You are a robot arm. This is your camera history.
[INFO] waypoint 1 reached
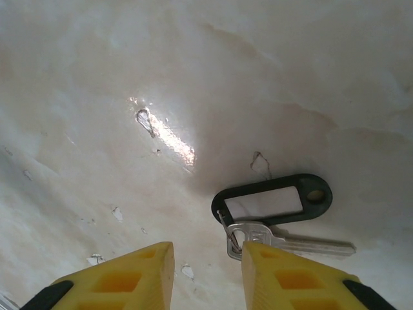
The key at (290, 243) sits 0.112 m from the camera.
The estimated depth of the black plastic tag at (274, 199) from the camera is 0.106 m.
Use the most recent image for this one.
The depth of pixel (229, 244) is 0.120 m.
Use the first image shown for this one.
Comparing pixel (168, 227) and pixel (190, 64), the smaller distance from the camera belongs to pixel (190, 64).
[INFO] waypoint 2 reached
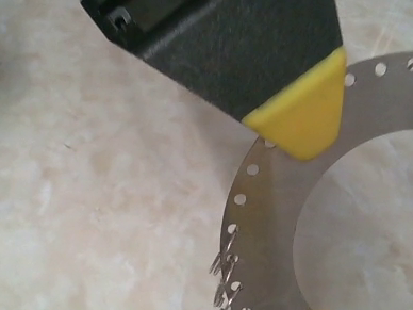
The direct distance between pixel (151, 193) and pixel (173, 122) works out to 0.077 m.
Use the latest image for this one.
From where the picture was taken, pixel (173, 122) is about 0.353 m away.
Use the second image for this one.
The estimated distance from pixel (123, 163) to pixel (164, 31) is 0.214 m.
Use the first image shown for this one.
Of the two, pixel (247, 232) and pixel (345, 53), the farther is pixel (247, 232).
